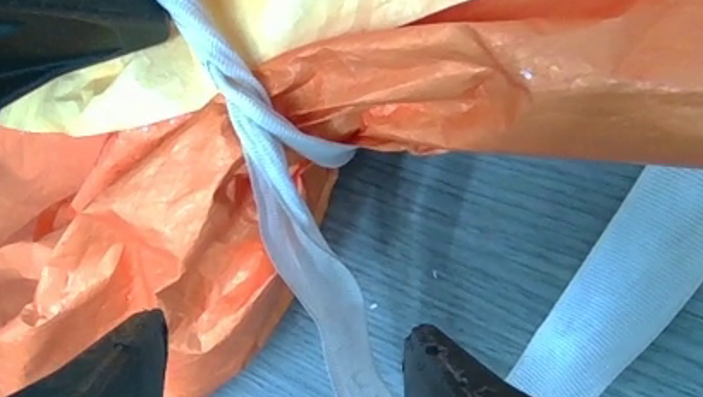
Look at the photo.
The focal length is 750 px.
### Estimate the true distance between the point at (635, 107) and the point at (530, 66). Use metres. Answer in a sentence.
That's roughly 0.019 m.

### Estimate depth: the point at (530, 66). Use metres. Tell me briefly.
0.137 m from the camera.

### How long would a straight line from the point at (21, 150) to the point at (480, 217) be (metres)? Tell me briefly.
Best guess: 0.151 m.

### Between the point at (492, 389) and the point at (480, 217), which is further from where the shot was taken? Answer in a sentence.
The point at (480, 217) is farther.

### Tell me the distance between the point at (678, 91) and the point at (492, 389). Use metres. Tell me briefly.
About 0.059 m.

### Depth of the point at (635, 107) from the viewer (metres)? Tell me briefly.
Approximately 0.129 m.

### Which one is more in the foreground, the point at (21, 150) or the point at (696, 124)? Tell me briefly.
The point at (696, 124), it seems.

